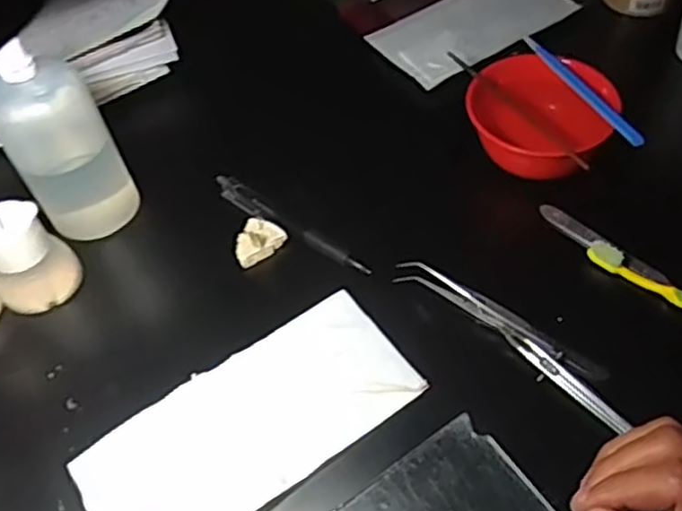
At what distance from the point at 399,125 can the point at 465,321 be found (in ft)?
0.802

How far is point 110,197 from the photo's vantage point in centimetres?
52.4

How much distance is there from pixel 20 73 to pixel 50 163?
0.206 ft

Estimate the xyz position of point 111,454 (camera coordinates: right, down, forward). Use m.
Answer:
(-0.127, 0.112, 0.418)

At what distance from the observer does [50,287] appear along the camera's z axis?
0.488m

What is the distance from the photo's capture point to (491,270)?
58.0 cm

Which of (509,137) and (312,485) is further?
(509,137)

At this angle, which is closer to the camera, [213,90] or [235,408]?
[235,408]

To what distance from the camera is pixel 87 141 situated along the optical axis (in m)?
0.488

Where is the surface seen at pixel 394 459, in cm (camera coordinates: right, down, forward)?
(3.1, 11.5, 39.6)

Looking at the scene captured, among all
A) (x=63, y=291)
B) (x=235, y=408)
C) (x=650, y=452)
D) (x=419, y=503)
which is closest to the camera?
(x=650, y=452)

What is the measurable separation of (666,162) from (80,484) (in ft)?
1.992

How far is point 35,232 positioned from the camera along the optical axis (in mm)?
465

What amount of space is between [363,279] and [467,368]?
0.307ft

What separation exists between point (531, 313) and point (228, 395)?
0.245 metres

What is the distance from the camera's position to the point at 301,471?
40.3 centimetres

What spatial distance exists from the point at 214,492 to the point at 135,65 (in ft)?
1.210

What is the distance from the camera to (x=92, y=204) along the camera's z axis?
0.518 meters

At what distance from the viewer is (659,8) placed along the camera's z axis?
1.998 feet

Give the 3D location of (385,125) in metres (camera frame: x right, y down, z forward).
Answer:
(0.042, -0.121, 0.639)

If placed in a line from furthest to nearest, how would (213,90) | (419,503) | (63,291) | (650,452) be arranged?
(213,90) > (63,291) > (419,503) > (650,452)

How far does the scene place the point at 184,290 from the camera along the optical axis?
60.6cm

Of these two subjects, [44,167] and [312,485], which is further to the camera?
[44,167]
